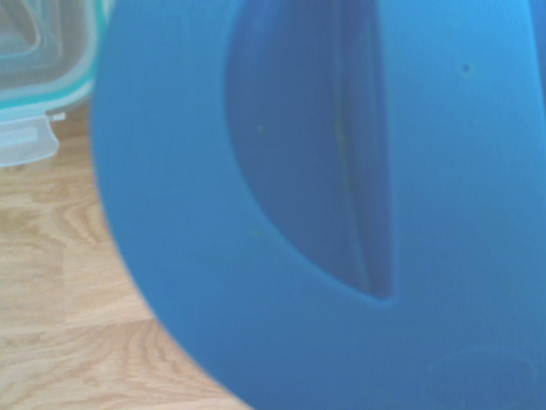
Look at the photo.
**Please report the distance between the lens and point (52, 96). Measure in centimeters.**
27.2 cm

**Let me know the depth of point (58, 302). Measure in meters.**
0.321 m

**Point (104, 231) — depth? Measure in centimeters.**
32.9 cm

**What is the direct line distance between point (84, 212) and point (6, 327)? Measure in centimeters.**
8.3 cm

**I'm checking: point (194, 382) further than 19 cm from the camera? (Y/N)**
Y

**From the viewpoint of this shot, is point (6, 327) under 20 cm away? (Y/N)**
N

